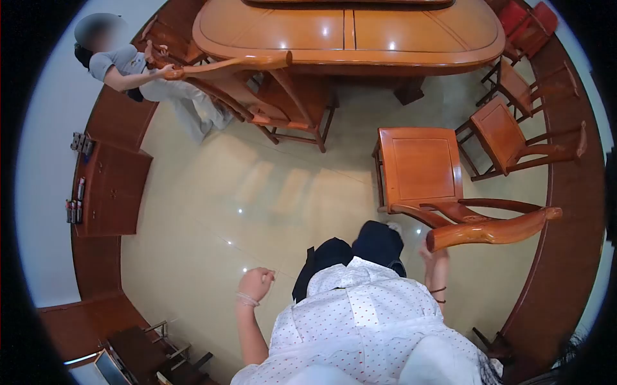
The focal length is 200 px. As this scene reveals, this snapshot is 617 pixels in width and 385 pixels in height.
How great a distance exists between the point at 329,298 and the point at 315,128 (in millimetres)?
838

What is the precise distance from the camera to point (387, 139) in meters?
0.868

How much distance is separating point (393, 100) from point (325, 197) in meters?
0.897

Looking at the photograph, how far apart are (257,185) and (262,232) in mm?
342

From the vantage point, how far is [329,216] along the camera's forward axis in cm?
127.3

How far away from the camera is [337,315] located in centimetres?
21.6

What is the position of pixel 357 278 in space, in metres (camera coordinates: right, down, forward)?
(0.085, 0.179, 0.400)

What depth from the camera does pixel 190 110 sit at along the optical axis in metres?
1.213

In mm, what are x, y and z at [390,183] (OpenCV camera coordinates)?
(322, -62, 854)

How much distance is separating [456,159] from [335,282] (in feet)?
2.854

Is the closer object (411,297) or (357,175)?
(411,297)

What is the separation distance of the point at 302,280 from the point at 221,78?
0.694 metres

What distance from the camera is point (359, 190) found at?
1.298 meters

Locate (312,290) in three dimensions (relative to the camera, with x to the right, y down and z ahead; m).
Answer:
(-0.015, 0.217, 0.420)

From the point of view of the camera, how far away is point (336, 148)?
4.579 feet

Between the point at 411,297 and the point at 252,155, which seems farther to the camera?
the point at 252,155

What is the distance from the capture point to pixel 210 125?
4.857ft

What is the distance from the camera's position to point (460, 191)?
0.806 metres

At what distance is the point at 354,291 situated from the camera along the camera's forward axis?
243 millimetres

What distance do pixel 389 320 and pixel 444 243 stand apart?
0.164 metres
